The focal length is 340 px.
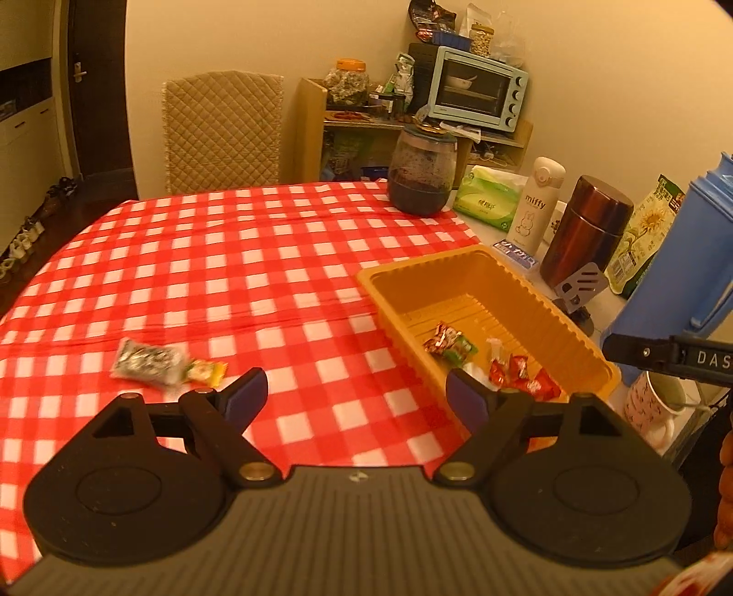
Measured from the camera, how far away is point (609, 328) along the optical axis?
1.385 feet

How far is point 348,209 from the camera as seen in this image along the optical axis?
62.7 cm

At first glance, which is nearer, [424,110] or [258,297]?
[258,297]

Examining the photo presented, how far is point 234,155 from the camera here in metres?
1.097

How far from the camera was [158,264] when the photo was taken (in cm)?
44.2

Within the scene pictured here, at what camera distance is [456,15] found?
3.705ft

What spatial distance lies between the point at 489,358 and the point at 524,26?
1481 mm

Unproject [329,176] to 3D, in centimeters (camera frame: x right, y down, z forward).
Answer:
(-10.1, -41.6, 121.2)

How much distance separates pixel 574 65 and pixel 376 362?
4.312ft

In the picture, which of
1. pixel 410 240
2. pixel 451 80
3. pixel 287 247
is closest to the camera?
pixel 287 247

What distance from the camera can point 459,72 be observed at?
1.074m

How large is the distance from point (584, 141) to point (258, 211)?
1.148 m

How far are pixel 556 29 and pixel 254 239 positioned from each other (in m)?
1.380

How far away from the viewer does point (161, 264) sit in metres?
0.443

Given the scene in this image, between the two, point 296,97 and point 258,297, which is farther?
point 296,97

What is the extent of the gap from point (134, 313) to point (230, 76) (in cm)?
95.9

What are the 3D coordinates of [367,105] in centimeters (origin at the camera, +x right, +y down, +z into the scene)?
(3.9, -67.7, 113.2)

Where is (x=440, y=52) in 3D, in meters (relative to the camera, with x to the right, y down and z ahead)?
(0.298, -0.852, 0.986)

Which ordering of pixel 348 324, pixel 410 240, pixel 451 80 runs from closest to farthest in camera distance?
pixel 348 324
pixel 410 240
pixel 451 80

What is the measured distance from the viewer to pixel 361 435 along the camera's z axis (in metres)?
0.299

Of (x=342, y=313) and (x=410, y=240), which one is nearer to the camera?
(x=342, y=313)

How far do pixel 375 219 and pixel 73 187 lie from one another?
9.578 ft

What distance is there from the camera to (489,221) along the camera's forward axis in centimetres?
66.4
